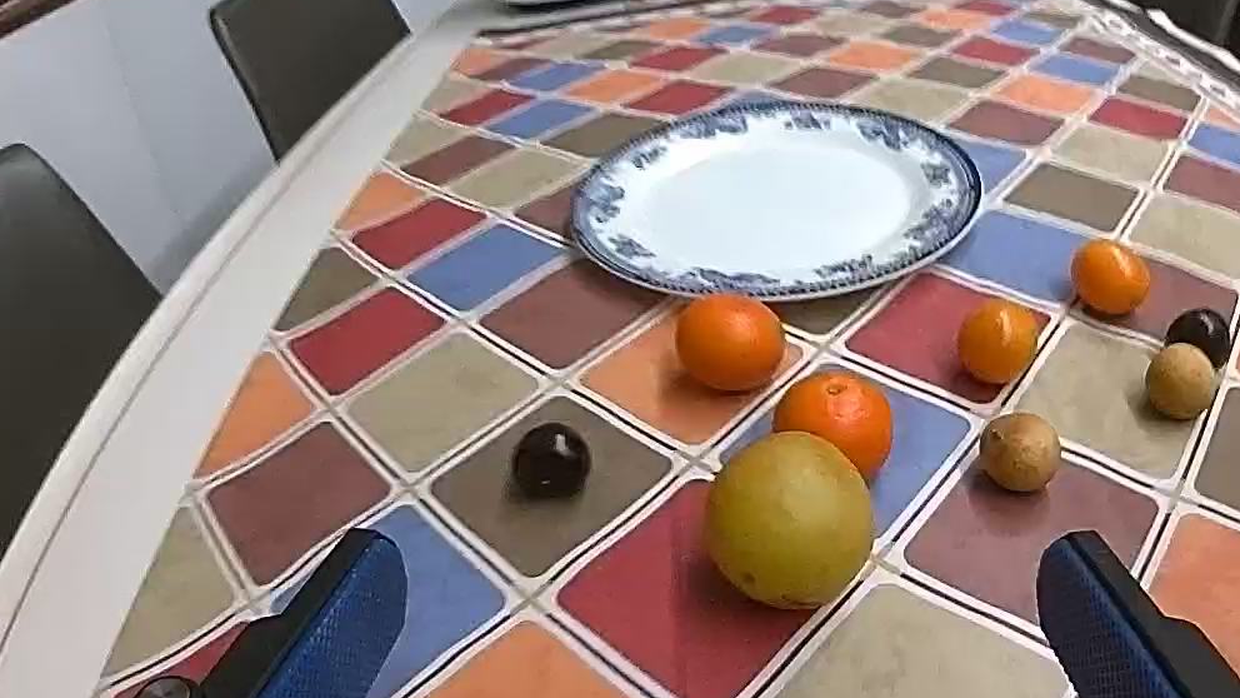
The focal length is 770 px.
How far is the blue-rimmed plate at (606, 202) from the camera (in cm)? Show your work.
True size ~ 21.4 cm
Edge pixels: (575, 200), (979, 200)
Size in the image = 979 - 575 = 404 px
Distance = focal length * true size / size in the image = 770 * 21.4 / 404 = 40.8 cm
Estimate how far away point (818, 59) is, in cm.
60.9
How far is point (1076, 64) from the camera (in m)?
0.57
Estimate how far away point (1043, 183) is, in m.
0.41
